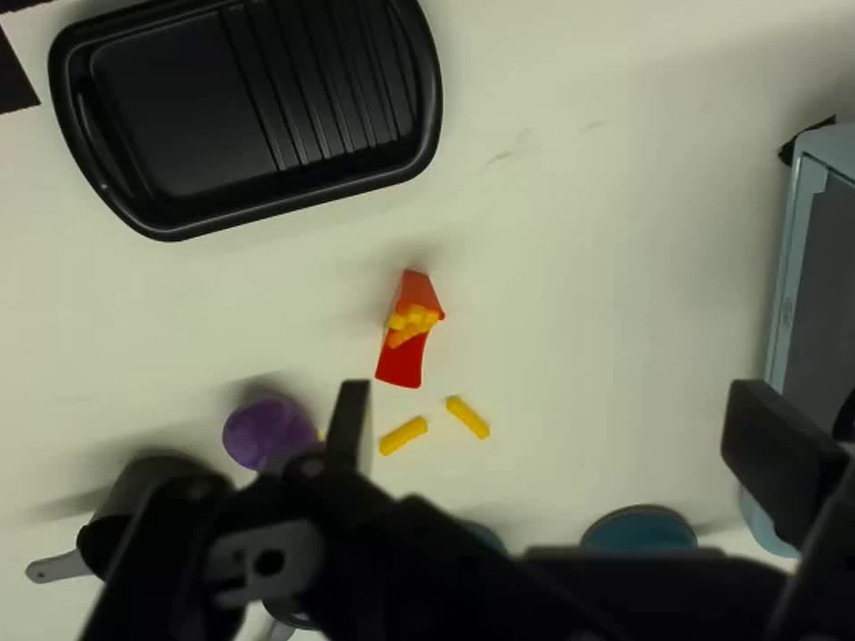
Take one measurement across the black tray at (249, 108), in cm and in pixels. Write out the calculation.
Real size ≈ 26.1 cm
Edges: (68, 146), (435, 50)
Size in pixels = √((435 − 68)² + (146 − 50)²) = 379 px
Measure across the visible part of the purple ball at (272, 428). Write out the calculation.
Real size ≈ 7.2 cm
Edges: (226, 450), (305, 413)
Size in pixels = √((305 − 226)² + (450 − 413)²) = 87 px
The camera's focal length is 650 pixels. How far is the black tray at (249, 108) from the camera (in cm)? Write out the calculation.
Distance = focal length × real size ÷ size in pixels = 650 × 26.1 ÷ 379 = 44.8 cm
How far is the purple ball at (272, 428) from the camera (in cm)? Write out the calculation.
Distance = focal length × real size ÷ size in pixels = 650 × 7.2 ÷ 87 = 53.8 cm
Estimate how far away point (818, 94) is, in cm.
47.7
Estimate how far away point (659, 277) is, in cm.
54.9
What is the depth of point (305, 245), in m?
0.522
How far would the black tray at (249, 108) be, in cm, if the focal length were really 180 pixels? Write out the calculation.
Distance = focal length × real size ÷ size in pixels = 180 × 26.1 ÷ 379 = 12.4 cm
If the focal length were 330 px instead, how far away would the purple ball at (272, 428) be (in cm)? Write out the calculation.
Distance = focal length × real size ÷ size in pixels = 330 × 7.2 ÷ 87 = 27.3 cm
